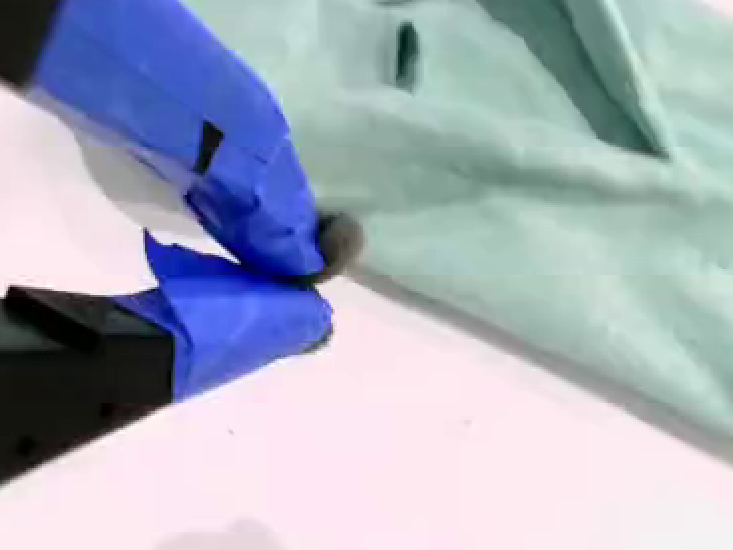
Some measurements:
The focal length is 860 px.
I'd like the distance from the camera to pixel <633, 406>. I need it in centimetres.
Somewhere near 19 centimetres.

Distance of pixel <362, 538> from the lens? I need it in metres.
Around 0.18 metres.

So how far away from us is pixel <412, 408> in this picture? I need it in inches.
It's 8 inches away.

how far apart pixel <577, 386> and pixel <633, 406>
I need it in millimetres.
They're about 13 millimetres apart.

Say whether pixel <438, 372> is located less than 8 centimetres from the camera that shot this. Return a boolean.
false

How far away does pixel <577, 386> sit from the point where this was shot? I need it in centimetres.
It's roughly 19 centimetres from the lens.

